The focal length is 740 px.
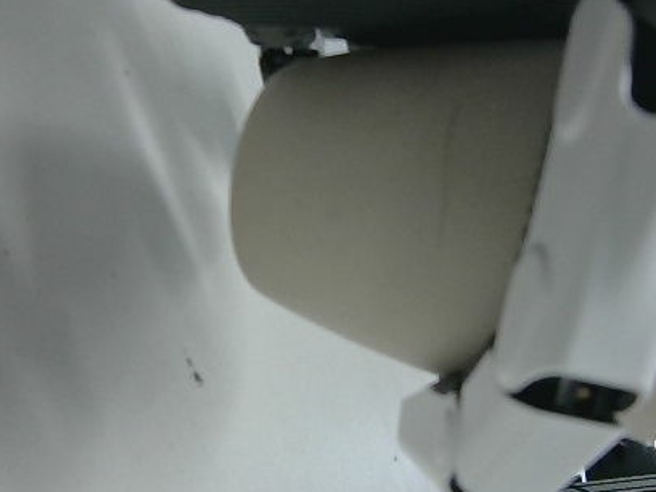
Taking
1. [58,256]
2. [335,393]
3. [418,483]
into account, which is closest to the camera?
[58,256]

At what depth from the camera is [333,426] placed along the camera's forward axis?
334 millimetres

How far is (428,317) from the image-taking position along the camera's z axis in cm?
11.0

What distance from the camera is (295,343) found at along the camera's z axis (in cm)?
30.7

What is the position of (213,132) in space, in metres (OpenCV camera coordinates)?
(-0.041, -0.040, 0.268)

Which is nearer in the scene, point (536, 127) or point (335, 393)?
point (536, 127)

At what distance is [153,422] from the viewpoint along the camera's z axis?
201 millimetres

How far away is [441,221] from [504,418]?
0.095 feet

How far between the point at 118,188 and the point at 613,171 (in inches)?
6.12

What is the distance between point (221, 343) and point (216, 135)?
7.6 cm

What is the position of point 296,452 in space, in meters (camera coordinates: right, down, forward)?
(-0.012, 0.080, 0.289)

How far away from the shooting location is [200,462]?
0.22 m

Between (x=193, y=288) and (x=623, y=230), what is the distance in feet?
0.57

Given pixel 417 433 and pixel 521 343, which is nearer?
pixel 521 343

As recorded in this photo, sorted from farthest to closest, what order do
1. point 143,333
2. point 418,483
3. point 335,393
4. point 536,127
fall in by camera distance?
1. point 418,483
2. point 335,393
3. point 143,333
4. point 536,127

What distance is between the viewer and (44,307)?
0.17 meters

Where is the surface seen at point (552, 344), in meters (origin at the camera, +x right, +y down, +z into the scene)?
(0.025, 0.011, 0.080)

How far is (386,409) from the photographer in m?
0.42

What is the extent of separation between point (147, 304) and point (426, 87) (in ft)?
0.41

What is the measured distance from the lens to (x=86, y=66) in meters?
0.20

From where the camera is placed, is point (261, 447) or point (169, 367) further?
point (261, 447)

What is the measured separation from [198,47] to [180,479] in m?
0.15

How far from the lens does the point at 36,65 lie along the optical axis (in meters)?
0.18
